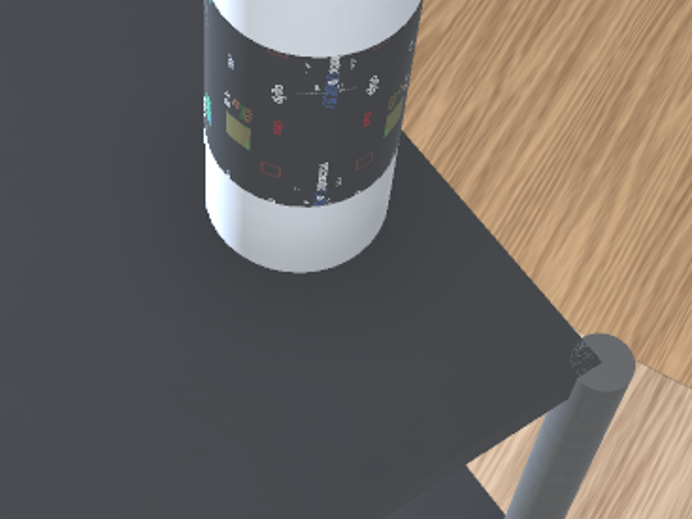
Compute the norm of the vector from the spot at pixel x=545, y=319 to the spot at pixel x=415, y=95.
[a] 29 inches [b] 64 inches
b
How much distance separates the camera from the spot at pixel x=49, y=219?
[a] 218 inches [b] 22 inches [c] 102 inches [d] 47 inches
b
Looking at this photo, what's the depth of the spot at pixel x=406, y=516?
[a] 27 inches [b] 13 inches
a
